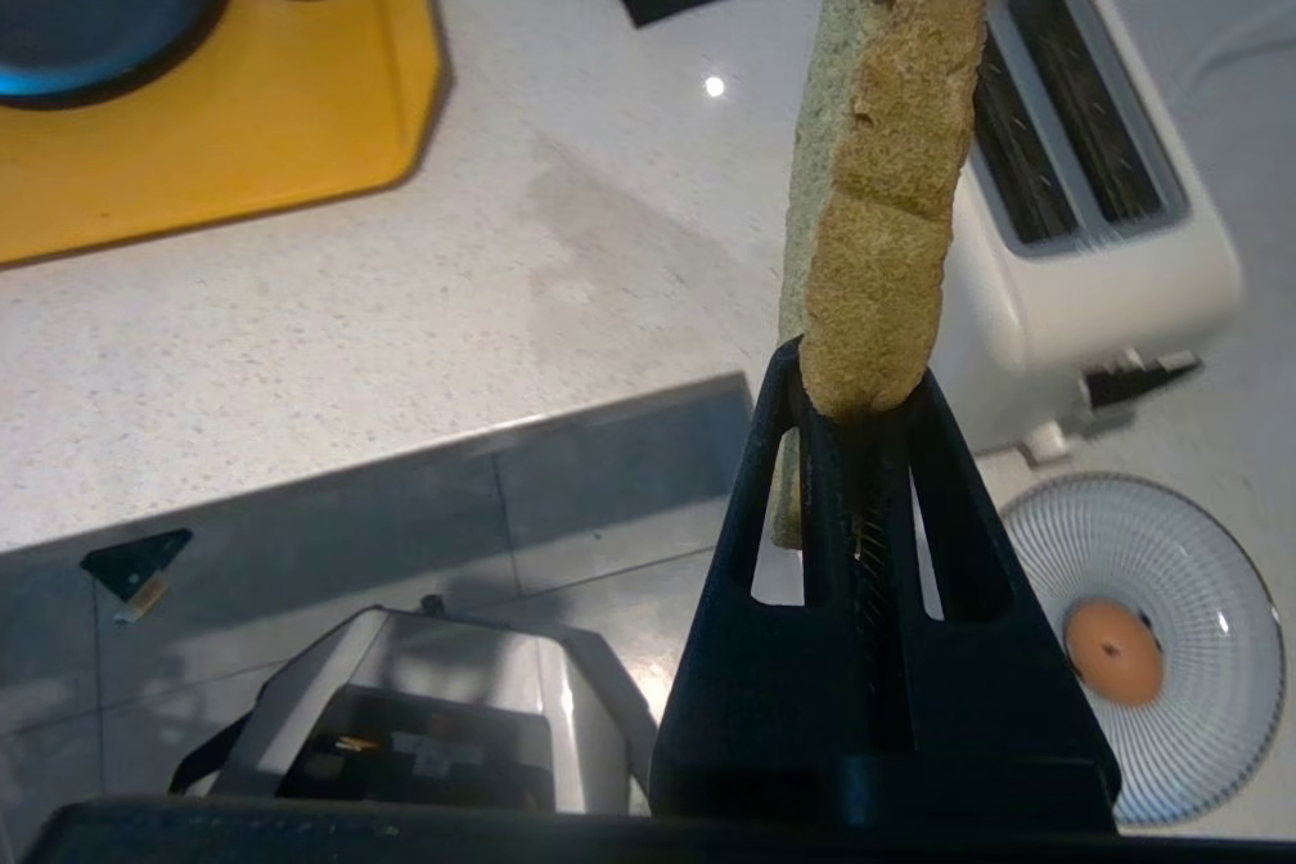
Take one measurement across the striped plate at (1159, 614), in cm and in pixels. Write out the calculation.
Actual size ≈ 18.0 cm
Edge pixels: (1104, 471), (1230, 797)
Size in pixels = √((1230 − 1104)² + (797 − 471)²) = 350 px
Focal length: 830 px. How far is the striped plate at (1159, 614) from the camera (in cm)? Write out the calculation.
Depth = focal length × actual size / size in pixels = 830 × 18.0 / 350 = 42.7 cm
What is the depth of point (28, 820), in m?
1.134
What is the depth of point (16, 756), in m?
1.167
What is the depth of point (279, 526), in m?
1.280
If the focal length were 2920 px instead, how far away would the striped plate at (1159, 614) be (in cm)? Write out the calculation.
Depth = focal length × actual size / size in pixels = 2920 × 18.0 / 350 = 150.2 cm
